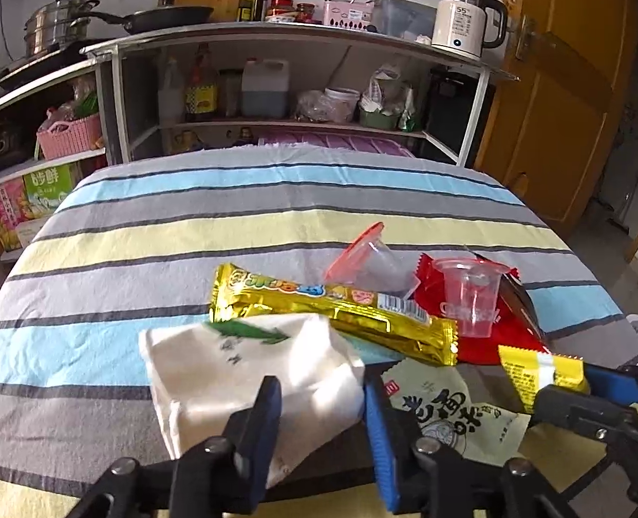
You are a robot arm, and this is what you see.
point (555, 397) distance from lens ... 10.0 cm
distance between point (486, 296) and point (344, 342) ... 9.4 cm
farther one between point (436, 404) and point (504, 134) ... point (504, 134)
point (344, 342) depth value ... 12.4 cm
measured distance point (63, 208) to point (86, 121) ... 60.9 cm
point (504, 134) to point (436, 404) straight line ... 111.8 cm
point (86, 121) farther than point (63, 208) by ... 36.9 cm
point (486, 296) z distance from camera ... 16.1 cm
